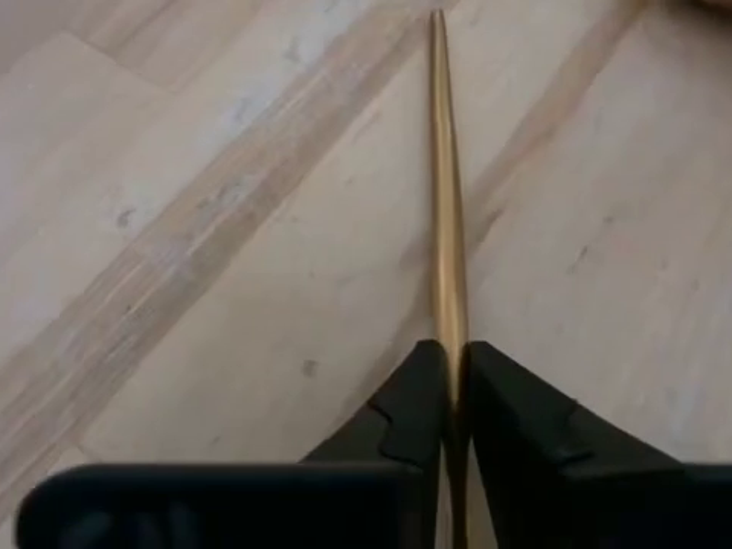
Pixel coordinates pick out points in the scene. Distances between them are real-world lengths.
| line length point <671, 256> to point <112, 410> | 122 millimetres. |
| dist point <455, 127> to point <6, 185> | 103 millimetres. |
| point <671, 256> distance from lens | 104 millimetres. |
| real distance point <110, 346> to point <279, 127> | 60 millimetres. |
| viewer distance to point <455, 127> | 118 millimetres. |
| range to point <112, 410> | 101 millimetres. |
